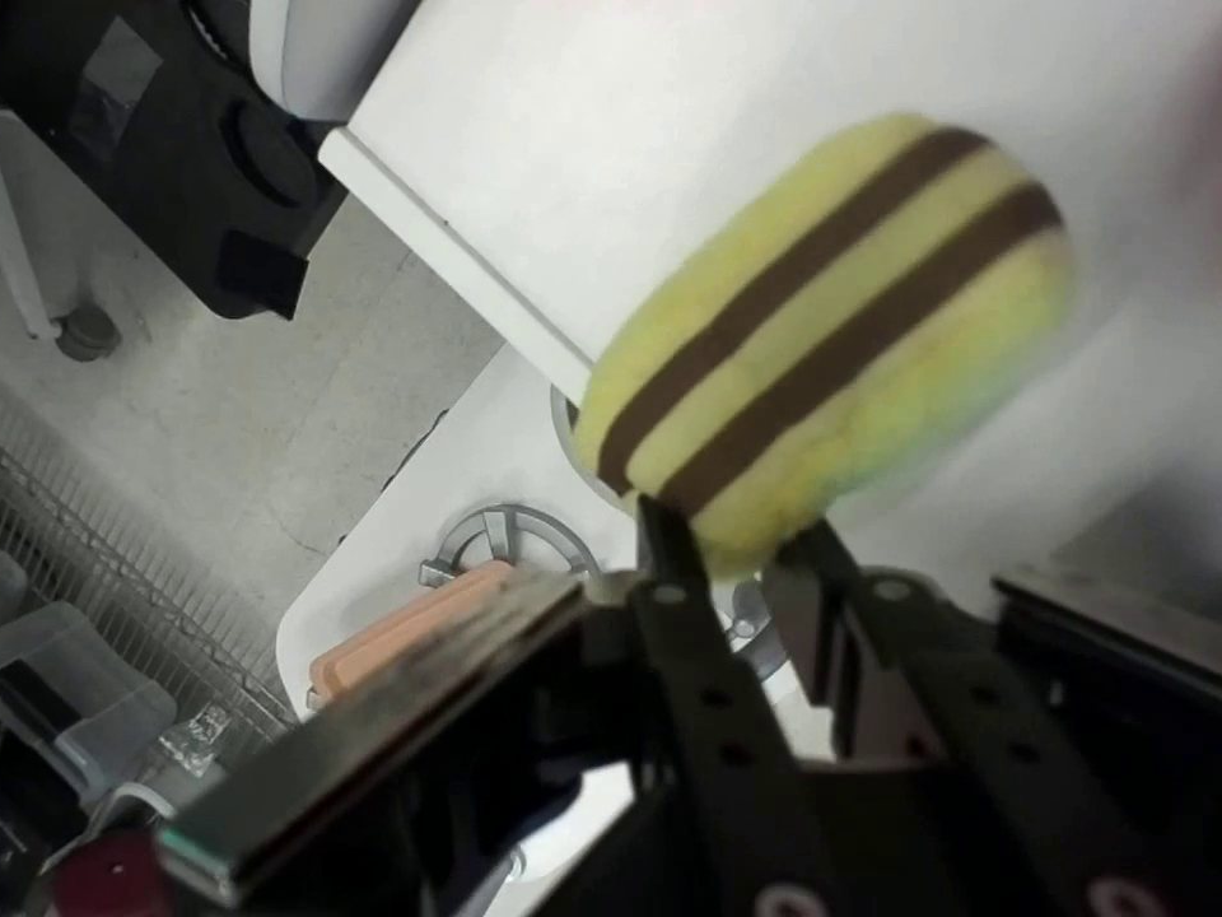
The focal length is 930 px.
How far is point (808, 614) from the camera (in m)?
0.12
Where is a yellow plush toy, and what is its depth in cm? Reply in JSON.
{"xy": [834, 335], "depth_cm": 13.0}
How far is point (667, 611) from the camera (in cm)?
12.0
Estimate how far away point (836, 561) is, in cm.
13.5
